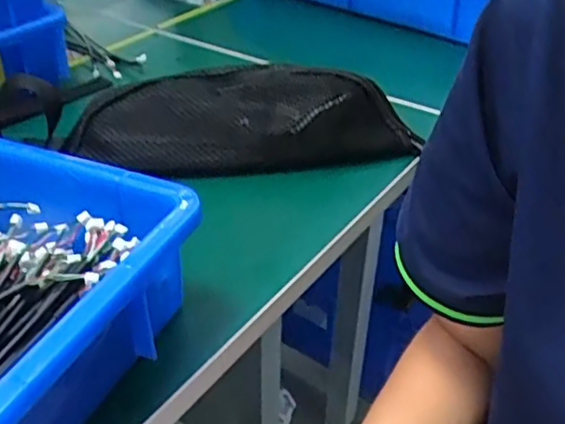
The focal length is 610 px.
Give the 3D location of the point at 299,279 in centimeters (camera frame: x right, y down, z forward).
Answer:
(1.1, 4.4, 39.6)

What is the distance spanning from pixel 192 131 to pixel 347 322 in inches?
21.45

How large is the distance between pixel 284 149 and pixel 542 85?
24.5 centimetres

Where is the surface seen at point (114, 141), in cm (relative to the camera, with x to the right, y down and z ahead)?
(-13.4, -5.6, 48.5)

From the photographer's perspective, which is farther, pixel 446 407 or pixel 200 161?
pixel 200 161

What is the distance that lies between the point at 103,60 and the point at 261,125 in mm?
293

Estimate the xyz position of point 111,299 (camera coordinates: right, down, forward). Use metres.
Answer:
(-0.077, 0.039, 0.276)

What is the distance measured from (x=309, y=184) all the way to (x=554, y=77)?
24.2 centimetres

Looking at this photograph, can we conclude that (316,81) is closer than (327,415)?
Yes

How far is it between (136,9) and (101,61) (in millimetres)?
110

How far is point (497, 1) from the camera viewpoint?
28.5 cm

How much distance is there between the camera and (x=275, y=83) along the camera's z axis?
0.50 m

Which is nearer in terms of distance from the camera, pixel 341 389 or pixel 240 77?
pixel 240 77

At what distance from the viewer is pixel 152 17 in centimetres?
84.6

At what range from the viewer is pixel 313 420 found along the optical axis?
1.05 m

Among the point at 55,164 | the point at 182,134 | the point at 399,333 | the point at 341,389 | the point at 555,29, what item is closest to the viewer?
the point at 555,29

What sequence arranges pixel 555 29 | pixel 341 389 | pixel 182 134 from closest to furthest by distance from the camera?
pixel 555 29, pixel 182 134, pixel 341 389

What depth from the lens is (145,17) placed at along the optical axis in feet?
2.65

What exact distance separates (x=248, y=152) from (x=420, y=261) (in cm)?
19.2

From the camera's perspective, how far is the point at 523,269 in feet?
0.94

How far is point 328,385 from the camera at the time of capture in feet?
3.31

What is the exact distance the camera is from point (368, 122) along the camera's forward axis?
0.50m

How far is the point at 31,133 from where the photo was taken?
0.52 metres
